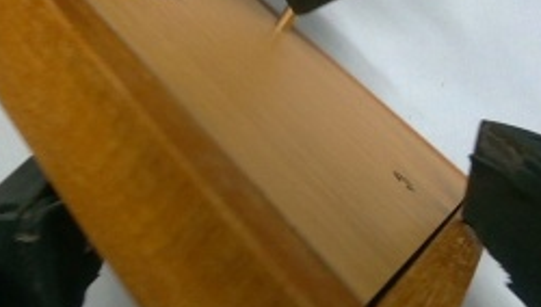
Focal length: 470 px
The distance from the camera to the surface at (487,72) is 0.209 metres.
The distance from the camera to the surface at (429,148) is 0.177 metres.
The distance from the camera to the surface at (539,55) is 0.225 metres.
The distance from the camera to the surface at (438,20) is 0.225 metres.
